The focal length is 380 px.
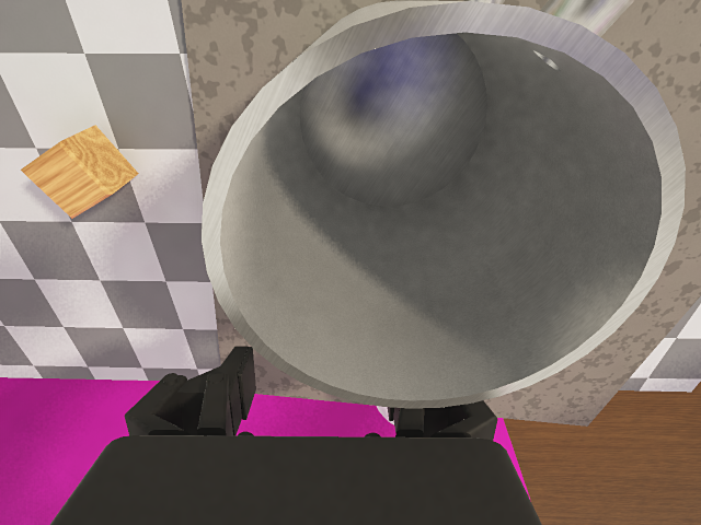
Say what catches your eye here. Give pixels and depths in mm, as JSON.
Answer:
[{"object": "cube", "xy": [80, 171], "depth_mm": 141}, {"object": "mug", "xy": [444, 200], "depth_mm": 152}]

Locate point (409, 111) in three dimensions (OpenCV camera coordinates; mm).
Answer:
(22, -57, 142)

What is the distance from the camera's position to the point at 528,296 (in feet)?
0.299

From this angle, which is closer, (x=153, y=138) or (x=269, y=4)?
(x=269, y=4)

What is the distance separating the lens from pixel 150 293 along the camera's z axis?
0.675 ft

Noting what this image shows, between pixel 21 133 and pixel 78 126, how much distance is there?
0.026 metres

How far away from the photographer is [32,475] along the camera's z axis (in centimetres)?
51.3

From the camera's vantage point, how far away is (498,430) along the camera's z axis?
0.567 meters

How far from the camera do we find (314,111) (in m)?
0.143

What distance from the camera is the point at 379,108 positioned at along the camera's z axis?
5.57 inches

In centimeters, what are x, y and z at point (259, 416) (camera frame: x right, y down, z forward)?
(-14.3, 24.0, 58.6)

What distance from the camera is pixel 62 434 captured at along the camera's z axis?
561 mm

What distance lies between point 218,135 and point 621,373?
262 mm

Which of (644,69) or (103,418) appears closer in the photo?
(644,69)

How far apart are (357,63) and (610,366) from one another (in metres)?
0.225

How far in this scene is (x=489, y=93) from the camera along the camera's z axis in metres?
0.134

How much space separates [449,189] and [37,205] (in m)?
0.189

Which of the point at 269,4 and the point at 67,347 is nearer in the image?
the point at 269,4
